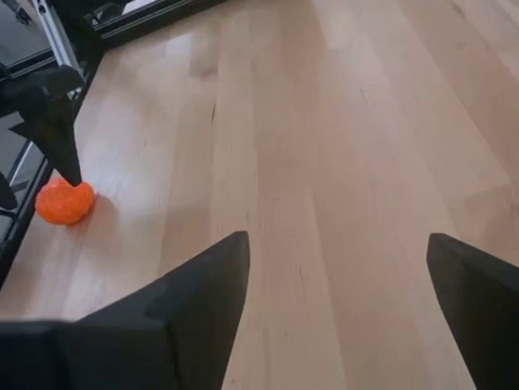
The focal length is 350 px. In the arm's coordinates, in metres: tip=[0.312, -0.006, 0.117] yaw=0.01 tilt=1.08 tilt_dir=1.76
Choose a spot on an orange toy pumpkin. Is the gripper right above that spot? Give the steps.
Orange toy pumpkin: pixel (65, 200)
Spot straight below the gripper: (398, 357)
Offset right in the image ≈ -0.299 m
Offset up in the image ≈ 0.160 m
Image right, in the arm's axes = (cos(yaw), sin(yaw)) = (cos(0.01), sin(0.01)) = (1.000, 0.010)
Image up, in the arm's axes = (-sin(yaw), cos(yaw)) = (-0.010, 1.000)
Move = offset right × image right + offset up × image up = -0.299 × (1.000, 0.010) + 0.160 × (-0.010, 1.000) = (-0.301, 0.157) m
New position = tip + move = (0.312, -0.006) + (-0.301, 0.157) = (0.011, 0.151) m
Length of the move = √((-0.301)² + 0.157²) = 0.339 m
Lined up (within 0.02 m)? 0.339 ≥ 0.02, so no
